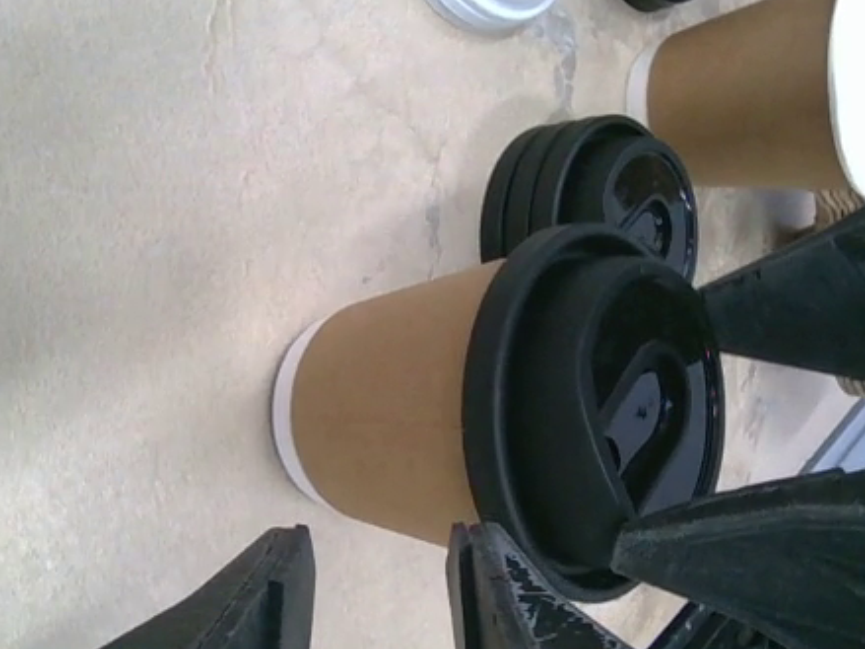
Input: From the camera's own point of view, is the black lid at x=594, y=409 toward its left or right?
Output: right
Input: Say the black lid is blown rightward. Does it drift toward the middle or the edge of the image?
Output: the edge
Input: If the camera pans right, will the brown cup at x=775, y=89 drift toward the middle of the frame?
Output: yes
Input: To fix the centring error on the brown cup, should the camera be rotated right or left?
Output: right
